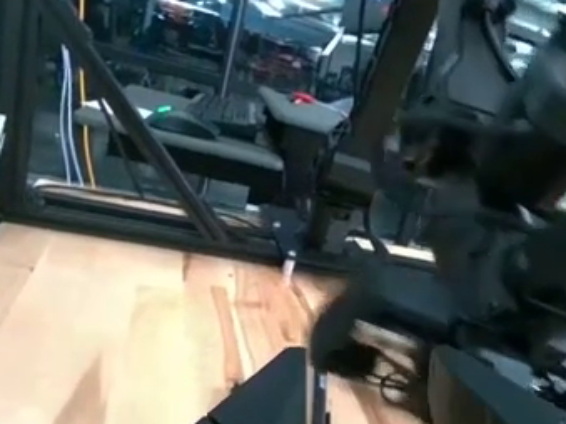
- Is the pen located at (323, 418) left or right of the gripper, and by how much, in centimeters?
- 1.2 centimeters to the left
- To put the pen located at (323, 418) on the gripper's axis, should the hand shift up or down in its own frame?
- Down
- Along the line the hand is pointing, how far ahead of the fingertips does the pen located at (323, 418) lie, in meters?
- About 0.226 meters
